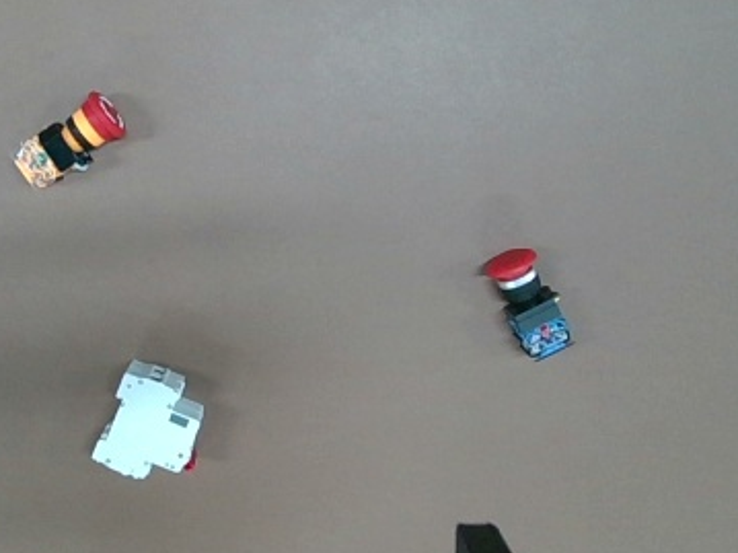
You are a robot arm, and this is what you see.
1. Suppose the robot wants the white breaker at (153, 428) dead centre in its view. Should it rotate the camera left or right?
left
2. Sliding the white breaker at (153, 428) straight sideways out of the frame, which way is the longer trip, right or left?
right
